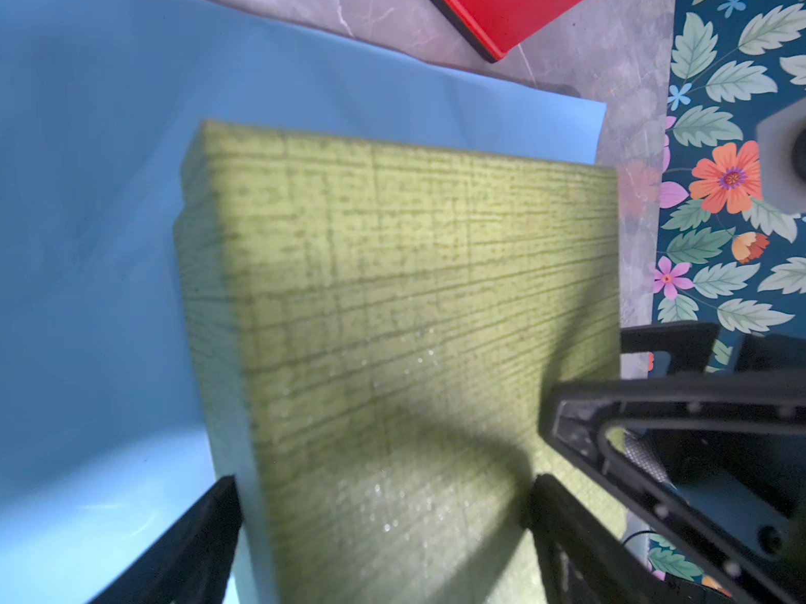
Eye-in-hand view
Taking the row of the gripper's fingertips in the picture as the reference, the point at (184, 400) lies above it.
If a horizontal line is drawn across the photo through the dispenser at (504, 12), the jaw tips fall below it.
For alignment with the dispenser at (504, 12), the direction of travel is right.
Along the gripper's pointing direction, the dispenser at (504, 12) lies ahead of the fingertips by 15.2 centimetres.
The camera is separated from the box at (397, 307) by 6.7 centimetres.
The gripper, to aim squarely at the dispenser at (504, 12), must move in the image up.
